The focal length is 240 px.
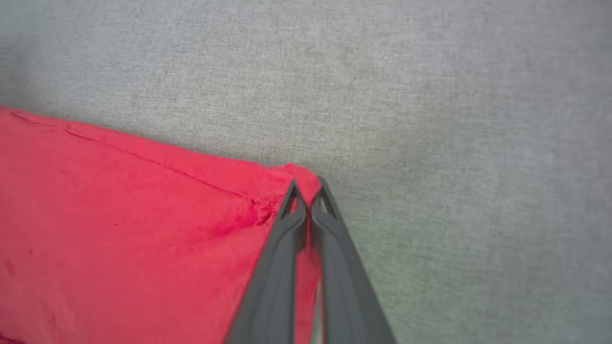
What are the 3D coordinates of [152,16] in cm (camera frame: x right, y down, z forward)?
(-12.4, -12.5, 18.5)

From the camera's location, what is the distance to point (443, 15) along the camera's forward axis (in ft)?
0.46

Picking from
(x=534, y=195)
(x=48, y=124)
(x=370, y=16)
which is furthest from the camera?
(x=48, y=124)

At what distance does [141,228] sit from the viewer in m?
0.15

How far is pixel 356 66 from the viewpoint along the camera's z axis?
0.14 m

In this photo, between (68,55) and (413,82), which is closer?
(413,82)

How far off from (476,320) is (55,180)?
0.946 ft

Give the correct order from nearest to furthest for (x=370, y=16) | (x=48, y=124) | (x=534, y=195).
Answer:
(x=534, y=195) → (x=370, y=16) → (x=48, y=124)

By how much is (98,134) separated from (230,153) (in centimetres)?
10.6

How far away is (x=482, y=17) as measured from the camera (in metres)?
0.14

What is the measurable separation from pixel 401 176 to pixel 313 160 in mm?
49

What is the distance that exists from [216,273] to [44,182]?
0.531 ft

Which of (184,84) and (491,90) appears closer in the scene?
(491,90)

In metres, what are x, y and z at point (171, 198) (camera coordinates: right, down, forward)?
(-0.085, 0.019, 0.148)

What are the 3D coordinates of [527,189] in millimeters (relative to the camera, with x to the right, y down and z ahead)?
(114, 11, 116)

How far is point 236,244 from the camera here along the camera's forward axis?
13.5 cm

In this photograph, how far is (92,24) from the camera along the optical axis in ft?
0.65

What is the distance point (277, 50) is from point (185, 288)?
16.1 centimetres

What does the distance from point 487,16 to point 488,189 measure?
0.10 meters

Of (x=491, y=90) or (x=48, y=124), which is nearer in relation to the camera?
(x=491, y=90)

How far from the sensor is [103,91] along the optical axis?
6.99 inches

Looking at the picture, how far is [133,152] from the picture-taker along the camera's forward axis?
0.16 metres

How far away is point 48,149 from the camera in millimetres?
174
